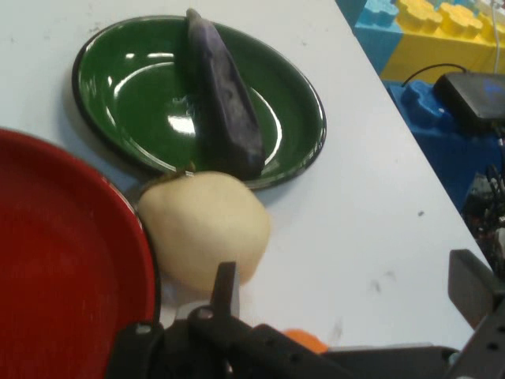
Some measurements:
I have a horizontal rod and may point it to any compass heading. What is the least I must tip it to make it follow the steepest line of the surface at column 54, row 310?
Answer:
3°.
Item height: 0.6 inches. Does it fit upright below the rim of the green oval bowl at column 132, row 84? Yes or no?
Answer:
Yes.
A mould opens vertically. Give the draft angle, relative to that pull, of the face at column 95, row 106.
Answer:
43°.
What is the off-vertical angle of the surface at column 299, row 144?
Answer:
41°.
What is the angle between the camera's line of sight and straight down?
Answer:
44°.
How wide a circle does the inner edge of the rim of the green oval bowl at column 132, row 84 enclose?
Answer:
8.3 inches.
